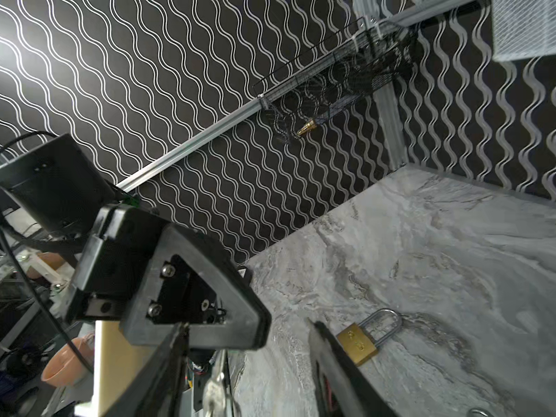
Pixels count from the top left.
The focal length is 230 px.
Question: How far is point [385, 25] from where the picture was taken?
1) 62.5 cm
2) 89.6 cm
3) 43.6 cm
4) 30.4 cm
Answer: 1

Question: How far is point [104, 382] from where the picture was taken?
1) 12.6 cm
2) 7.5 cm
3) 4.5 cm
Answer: 1

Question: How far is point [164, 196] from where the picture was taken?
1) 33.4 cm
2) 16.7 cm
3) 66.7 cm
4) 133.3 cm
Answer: 3

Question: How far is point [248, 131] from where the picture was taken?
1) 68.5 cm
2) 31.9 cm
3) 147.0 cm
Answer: 1

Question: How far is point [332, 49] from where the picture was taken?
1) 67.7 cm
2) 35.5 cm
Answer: 1

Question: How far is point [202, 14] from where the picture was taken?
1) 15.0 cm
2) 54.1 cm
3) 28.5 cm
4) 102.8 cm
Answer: 2

